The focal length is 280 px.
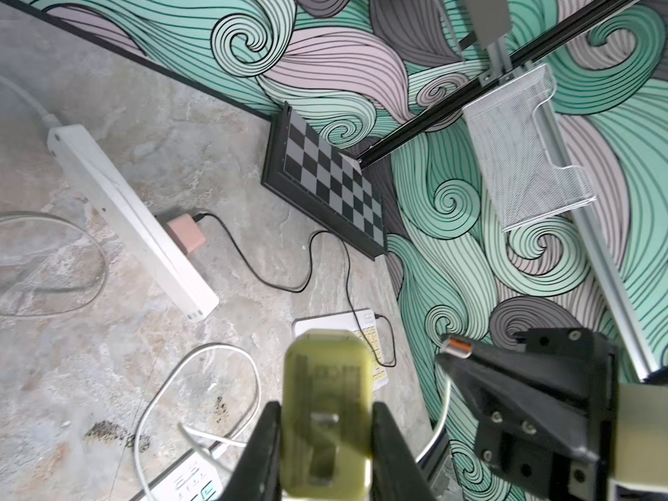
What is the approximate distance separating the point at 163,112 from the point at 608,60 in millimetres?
803

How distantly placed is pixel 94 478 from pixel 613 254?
0.838 meters

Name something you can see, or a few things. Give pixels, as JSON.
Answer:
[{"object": "yellow plastic charger cube", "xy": [322, 368]}]

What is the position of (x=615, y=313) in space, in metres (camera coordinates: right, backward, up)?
(0.521, -0.543, -0.110)

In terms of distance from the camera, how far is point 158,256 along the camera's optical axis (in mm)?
295

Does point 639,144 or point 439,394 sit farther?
point 439,394

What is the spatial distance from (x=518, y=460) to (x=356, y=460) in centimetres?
16.7

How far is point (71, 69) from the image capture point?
0.317 metres

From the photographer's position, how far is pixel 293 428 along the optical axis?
0.085 metres

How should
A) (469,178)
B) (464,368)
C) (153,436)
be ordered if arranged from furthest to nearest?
(469,178)
(153,436)
(464,368)

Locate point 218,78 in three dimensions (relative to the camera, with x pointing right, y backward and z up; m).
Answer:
(-0.203, -0.487, 0.281)

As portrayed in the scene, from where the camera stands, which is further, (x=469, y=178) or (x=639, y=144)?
(x=469, y=178)

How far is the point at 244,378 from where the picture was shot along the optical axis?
36.5 cm

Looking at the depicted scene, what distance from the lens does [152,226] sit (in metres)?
0.297

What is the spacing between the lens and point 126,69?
14.46 inches

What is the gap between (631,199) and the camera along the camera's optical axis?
21.73 inches

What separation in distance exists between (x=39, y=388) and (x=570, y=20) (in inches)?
37.64

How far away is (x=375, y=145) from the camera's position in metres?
0.842
